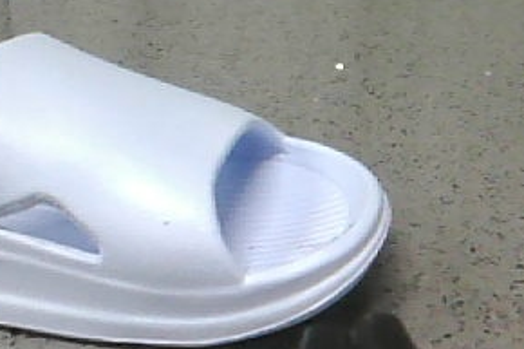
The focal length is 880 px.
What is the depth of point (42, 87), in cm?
25.2
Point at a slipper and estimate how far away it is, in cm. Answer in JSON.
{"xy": [65, 192], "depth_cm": 23.1}
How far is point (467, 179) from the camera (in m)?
0.334
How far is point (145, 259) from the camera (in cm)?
22.8
